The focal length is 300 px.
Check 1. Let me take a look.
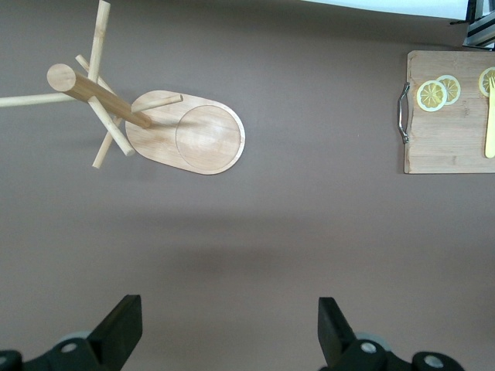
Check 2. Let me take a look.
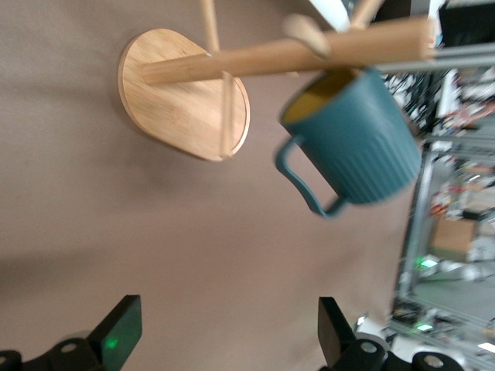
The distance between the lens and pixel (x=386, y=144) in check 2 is 214 millimetres.
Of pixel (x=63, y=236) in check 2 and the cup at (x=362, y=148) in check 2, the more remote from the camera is pixel (x=63, y=236) in check 2.
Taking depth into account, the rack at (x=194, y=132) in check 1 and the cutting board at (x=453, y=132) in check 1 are 504 millimetres apart.
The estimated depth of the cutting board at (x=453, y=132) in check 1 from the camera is 586 millimetres.
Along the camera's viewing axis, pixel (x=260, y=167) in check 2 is 550 millimetres out.
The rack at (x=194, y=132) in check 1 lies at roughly 553 millimetres from the camera.
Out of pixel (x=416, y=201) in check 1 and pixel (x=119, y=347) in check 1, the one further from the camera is pixel (x=416, y=201) in check 1.
